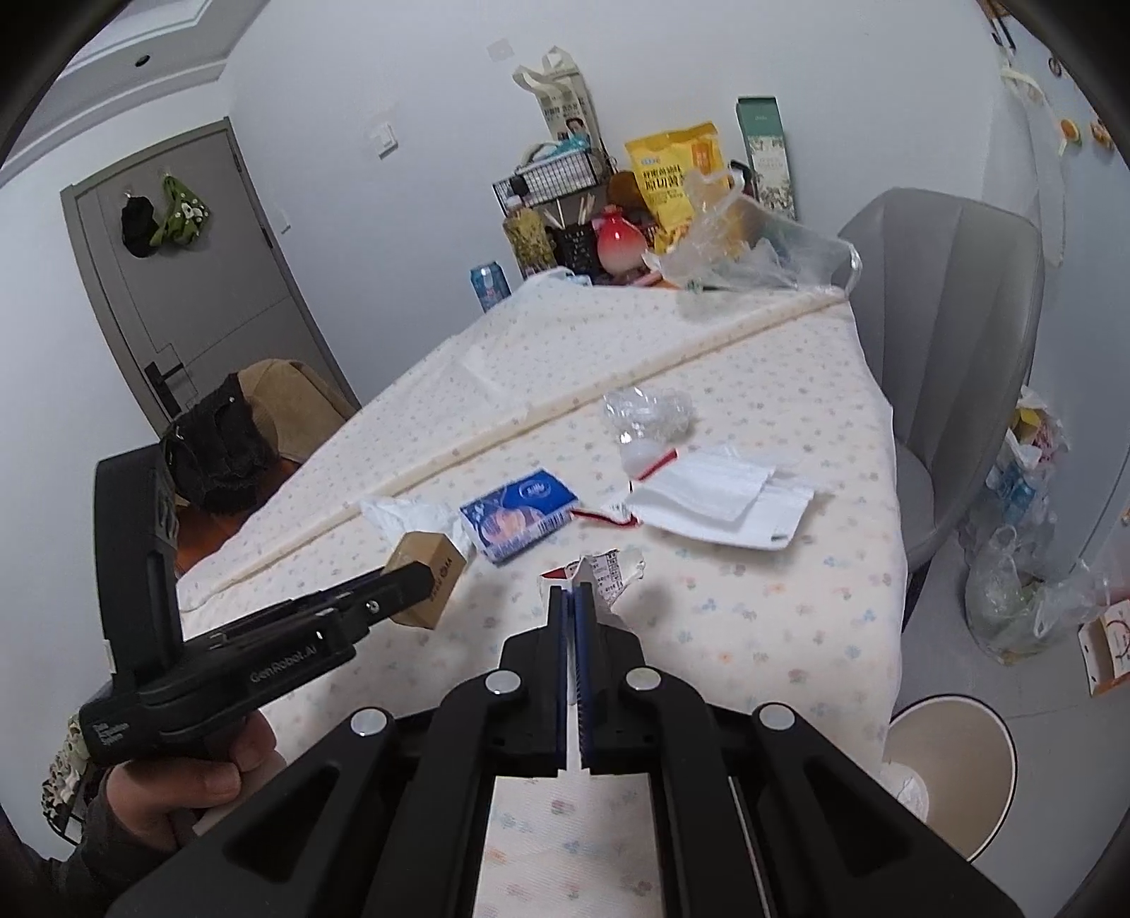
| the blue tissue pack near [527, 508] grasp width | 75 millimeters. |
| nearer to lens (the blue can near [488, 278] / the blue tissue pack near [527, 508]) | The blue tissue pack. |
